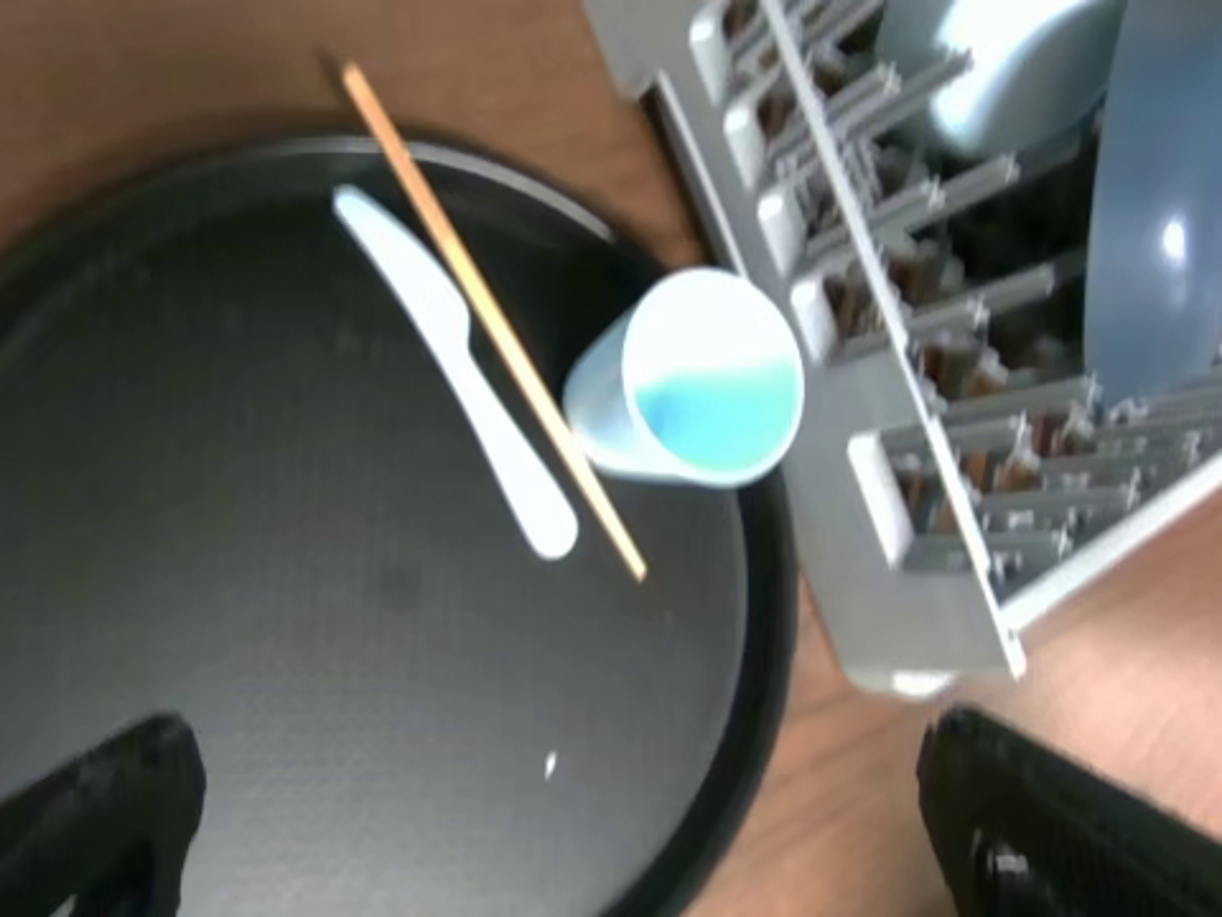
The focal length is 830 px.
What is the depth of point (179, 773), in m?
0.090
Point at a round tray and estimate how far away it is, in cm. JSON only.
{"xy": [176, 520], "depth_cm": 30.2}
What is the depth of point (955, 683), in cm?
44.3
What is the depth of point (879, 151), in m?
0.439
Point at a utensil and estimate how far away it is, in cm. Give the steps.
Position in the image: (418, 281)
Endpoints: (363, 194), (570, 548)
Size in the image = √((570 − 363)² + (548 − 194)²) = 410 px
True size ≈ 17.0 cm
Distance = focal length × true size ÷ size in the image = 830 × 17.0 ÷ 410 = 34.4 cm
